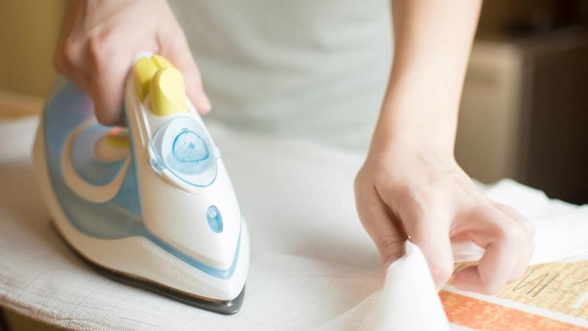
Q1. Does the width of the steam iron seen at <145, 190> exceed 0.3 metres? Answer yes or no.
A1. No.

